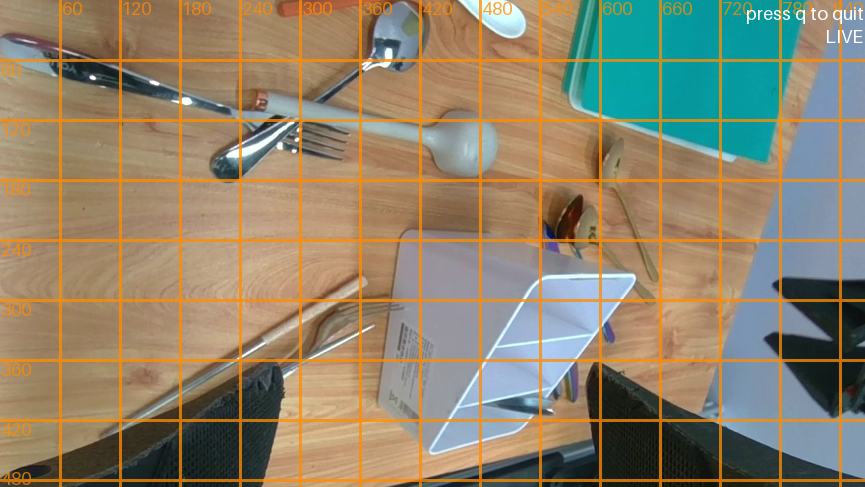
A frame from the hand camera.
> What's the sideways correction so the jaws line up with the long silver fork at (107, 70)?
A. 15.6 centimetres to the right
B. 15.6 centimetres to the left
B.
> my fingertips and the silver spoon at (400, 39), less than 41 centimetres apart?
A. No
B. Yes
B.
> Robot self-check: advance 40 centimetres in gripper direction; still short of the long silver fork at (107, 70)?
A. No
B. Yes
A.
